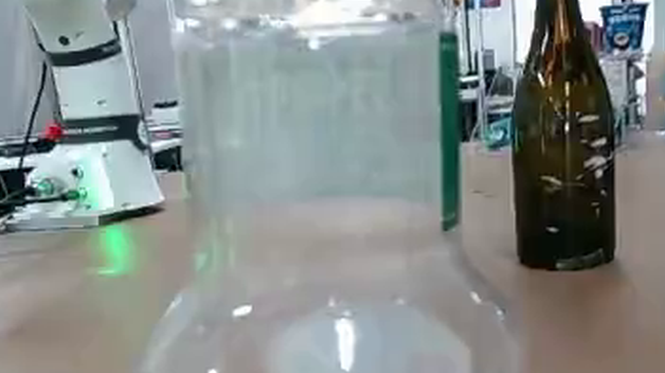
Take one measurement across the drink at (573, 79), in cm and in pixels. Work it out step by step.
Real span ≈ 6.6 cm
Endpoints: (521, 79), (603, 79)
Apparent span = 603 − 521 = 82 px
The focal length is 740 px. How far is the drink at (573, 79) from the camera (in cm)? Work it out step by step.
Distance from the camera = focal length × real span ÷ apparent span = 740 × 6.6 ÷ 82 = 59.6 cm
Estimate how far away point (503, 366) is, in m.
0.132
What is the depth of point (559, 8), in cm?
58.0
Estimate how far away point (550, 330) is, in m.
0.484
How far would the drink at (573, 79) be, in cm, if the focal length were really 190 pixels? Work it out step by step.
Distance from the camera = focal length × real span ÷ apparent span = 190 × 6.6 ÷ 82 = 15.3 cm
